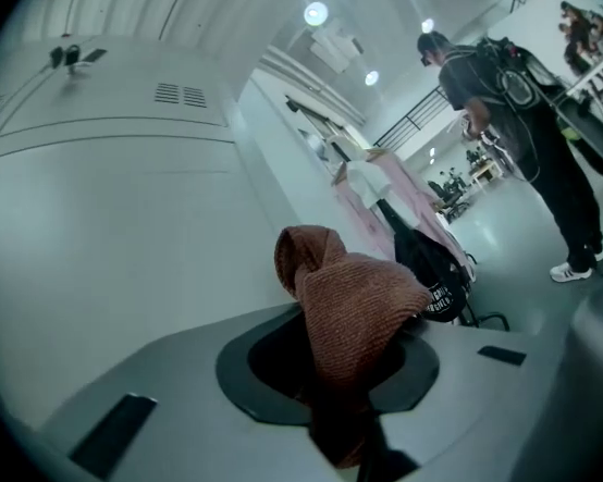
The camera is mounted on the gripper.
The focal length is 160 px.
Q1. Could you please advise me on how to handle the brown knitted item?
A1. Grip a thick fold of the fabric gently and lift it slowly so it doesn't snag or stretch.

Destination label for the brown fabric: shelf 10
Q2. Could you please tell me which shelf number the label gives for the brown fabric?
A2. Shelf 10

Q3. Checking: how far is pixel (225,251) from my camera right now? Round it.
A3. 10cm

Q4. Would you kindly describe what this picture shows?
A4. A wide-angle, tilted view shows a brown textured fabric at a dark gripper, with garments hanging behind it and a person in dark clothes standing in a bright indoor space.

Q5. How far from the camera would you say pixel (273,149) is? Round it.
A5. 107cm

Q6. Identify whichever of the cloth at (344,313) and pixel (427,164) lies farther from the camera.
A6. pixel (427,164)

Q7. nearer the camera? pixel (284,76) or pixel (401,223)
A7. pixel (401,223)

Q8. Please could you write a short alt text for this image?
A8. Brown fabric at a gripper in a bright room, with hanging clothes and a standing person in the background.

